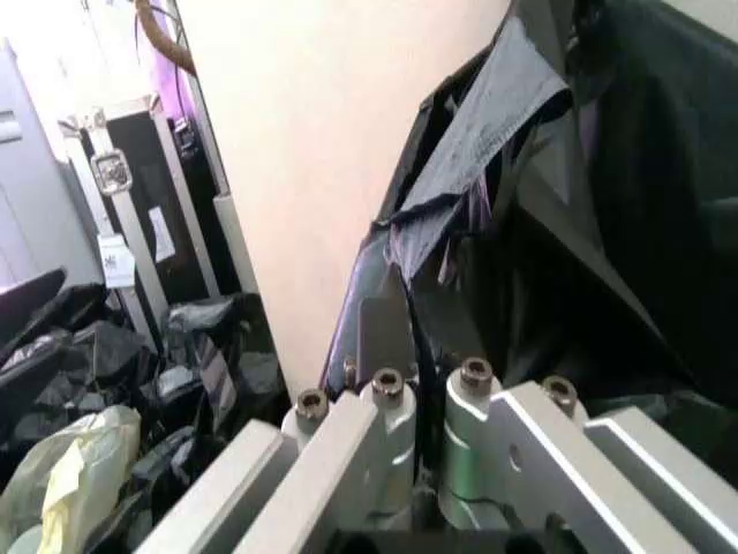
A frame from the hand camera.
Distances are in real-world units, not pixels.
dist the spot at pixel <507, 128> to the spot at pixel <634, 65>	20.1 centimeters
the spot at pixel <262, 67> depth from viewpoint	54.0 centimeters
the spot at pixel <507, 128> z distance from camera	12.2 centimeters
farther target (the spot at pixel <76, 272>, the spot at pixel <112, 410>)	the spot at pixel <76, 272>
